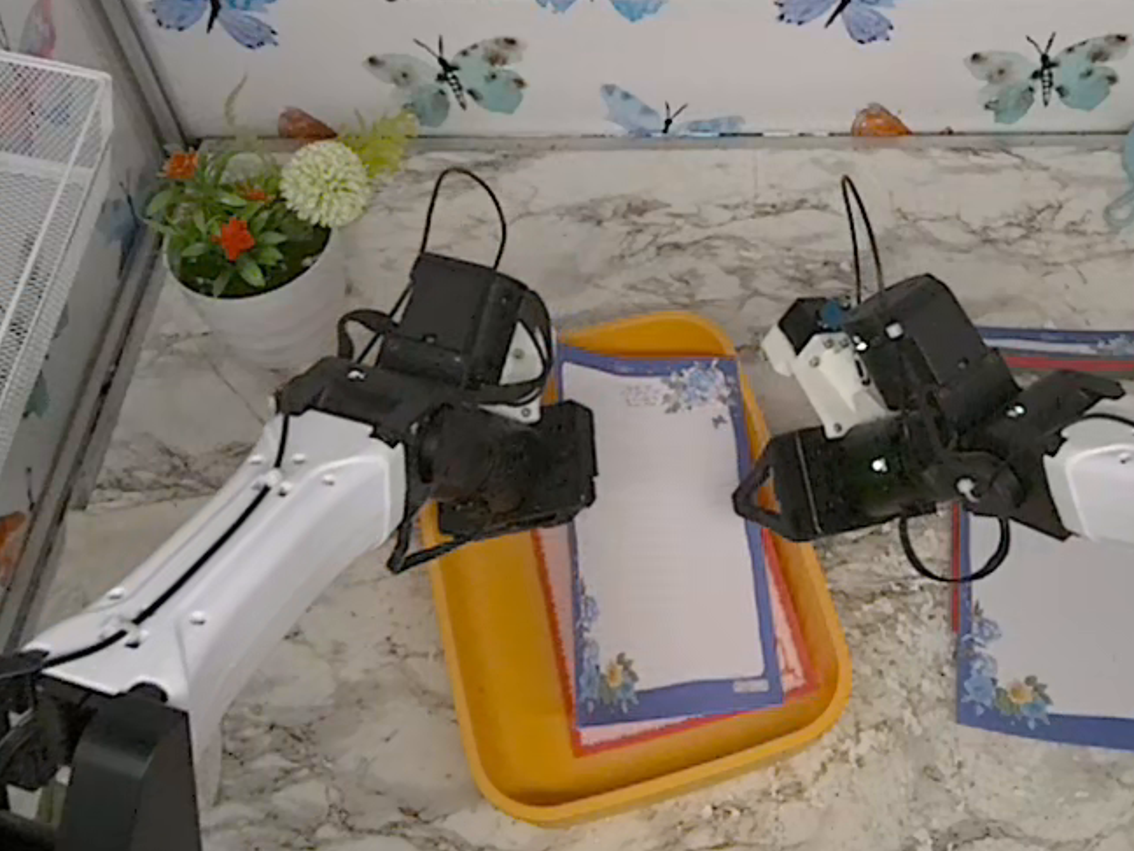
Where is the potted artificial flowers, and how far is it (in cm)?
(251, 240), 96.4 cm
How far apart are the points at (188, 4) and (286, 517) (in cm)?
75.3
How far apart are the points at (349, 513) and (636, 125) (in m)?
0.738
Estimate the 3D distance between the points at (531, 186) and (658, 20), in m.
0.192
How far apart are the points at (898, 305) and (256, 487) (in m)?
0.341
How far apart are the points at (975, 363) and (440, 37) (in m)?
0.671
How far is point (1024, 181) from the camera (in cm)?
121.2
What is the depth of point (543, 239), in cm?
116.2
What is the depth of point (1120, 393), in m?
0.668
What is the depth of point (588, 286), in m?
1.130
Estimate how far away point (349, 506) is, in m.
0.572
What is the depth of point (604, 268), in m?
1.149
